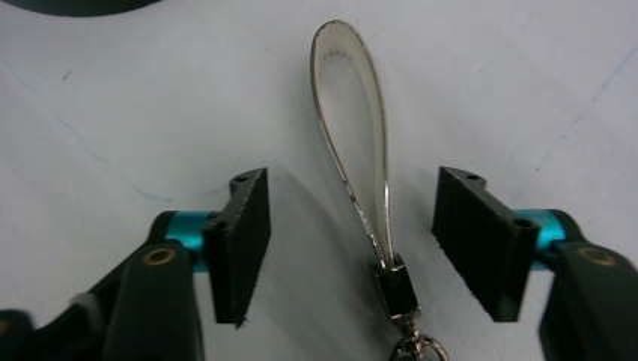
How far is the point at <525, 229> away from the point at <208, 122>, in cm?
roughly 10cm
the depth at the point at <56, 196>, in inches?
Estimated at 4in.
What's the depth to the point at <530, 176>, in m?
Estimated at 0.11m.
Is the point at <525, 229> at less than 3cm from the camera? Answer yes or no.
no
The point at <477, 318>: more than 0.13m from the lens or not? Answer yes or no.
no
